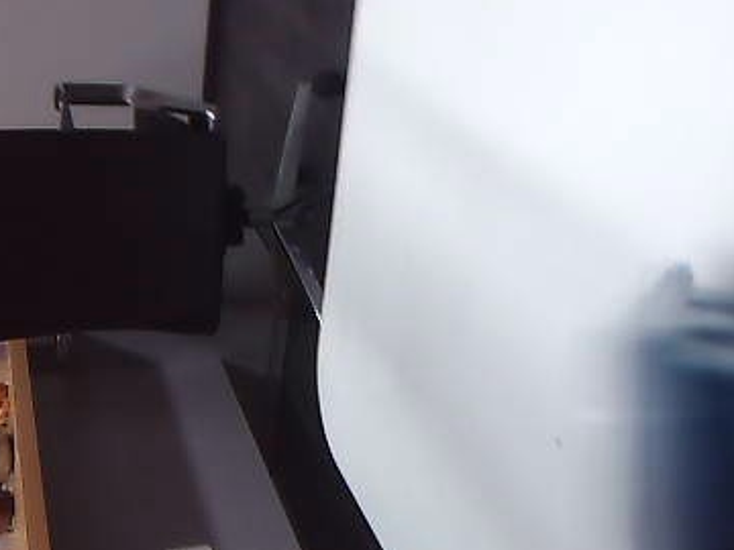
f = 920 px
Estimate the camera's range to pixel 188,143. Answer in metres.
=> 2.008 m.
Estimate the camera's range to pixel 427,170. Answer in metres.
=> 0.384 m.
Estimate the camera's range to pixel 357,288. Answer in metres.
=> 0.464 m.
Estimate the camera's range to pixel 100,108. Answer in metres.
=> 2.297 m.
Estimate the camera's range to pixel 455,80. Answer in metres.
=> 0.357 m.
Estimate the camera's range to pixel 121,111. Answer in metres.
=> 2.316 m.
